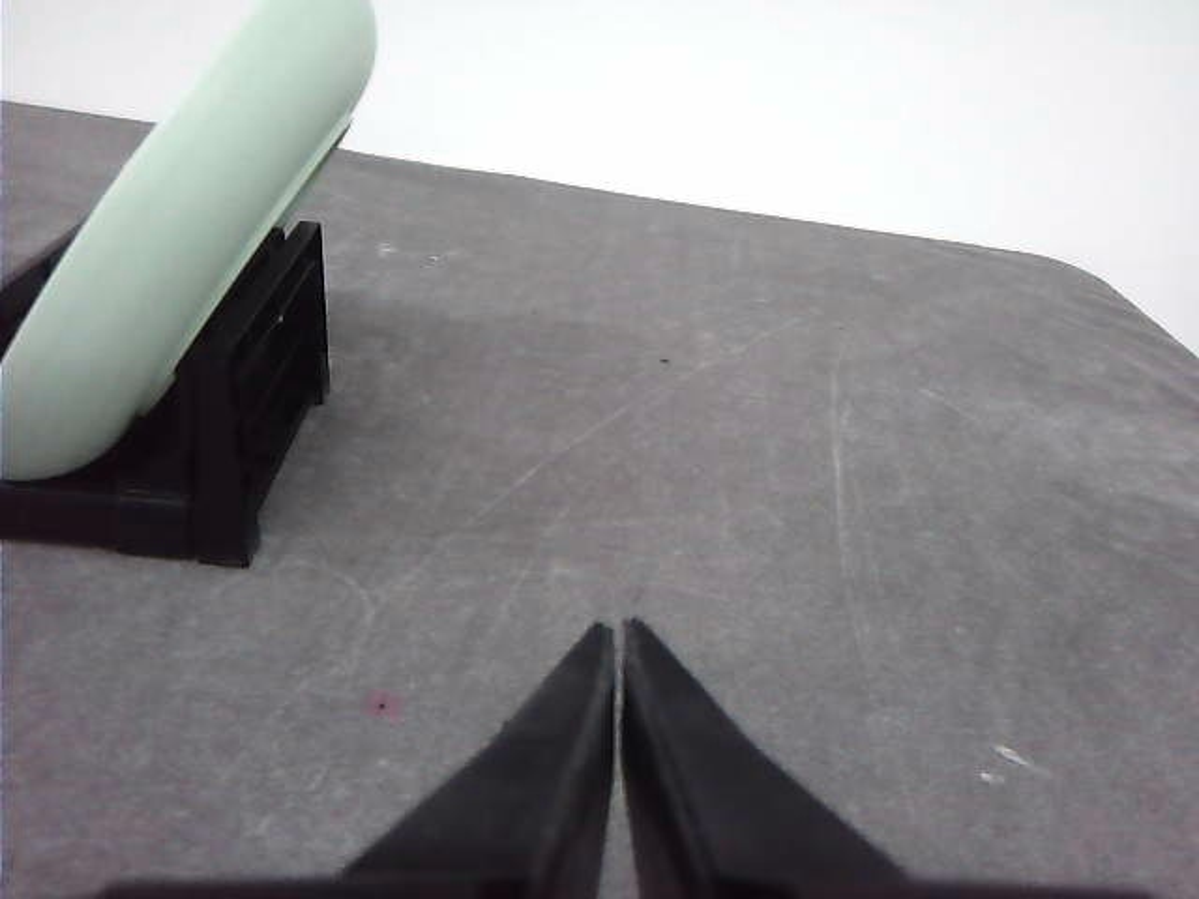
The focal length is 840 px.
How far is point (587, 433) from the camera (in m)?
0.387
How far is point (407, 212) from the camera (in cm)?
58.4
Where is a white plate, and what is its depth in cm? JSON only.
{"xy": [218, 173], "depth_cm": 20.7}
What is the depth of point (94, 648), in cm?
24.9
